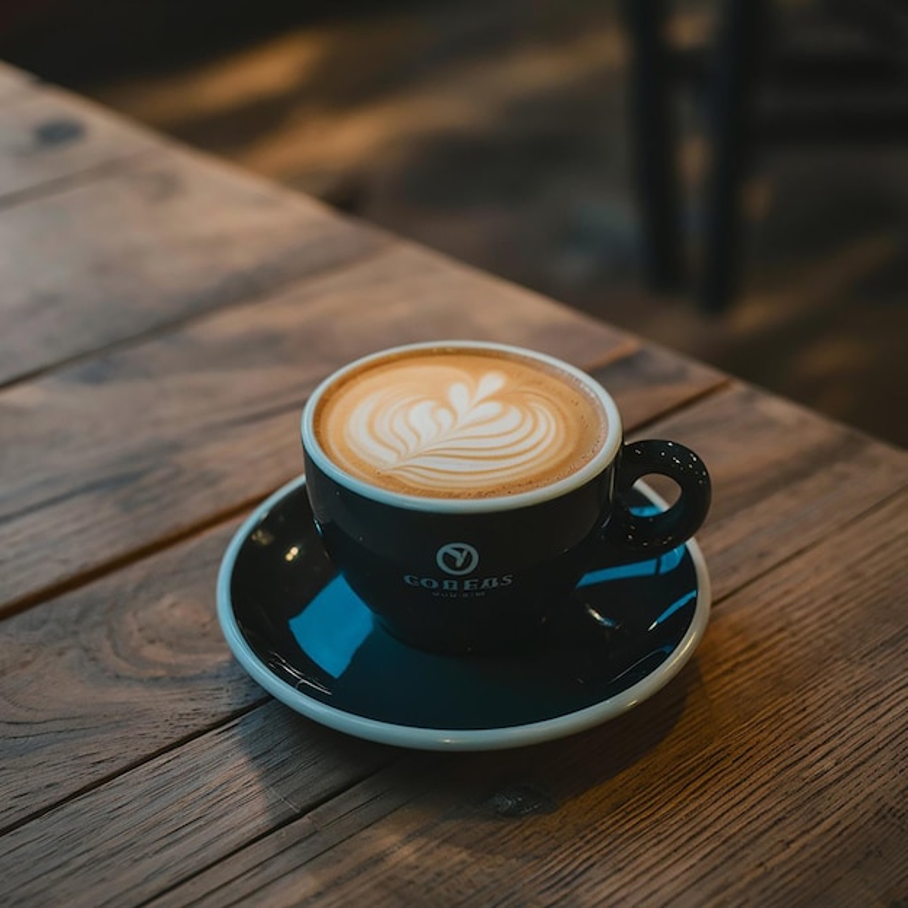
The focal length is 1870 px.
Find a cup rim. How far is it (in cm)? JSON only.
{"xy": [466, 502], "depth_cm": 53.3}
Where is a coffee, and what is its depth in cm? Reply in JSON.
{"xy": [459, 422], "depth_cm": 57.7}
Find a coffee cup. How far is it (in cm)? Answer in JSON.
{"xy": [479, 489], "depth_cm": 54.9}
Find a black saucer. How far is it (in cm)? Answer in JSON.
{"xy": [448, 691], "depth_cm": 55.6}
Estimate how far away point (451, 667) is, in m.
0.57
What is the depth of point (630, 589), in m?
0.59
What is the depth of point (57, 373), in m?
0.76
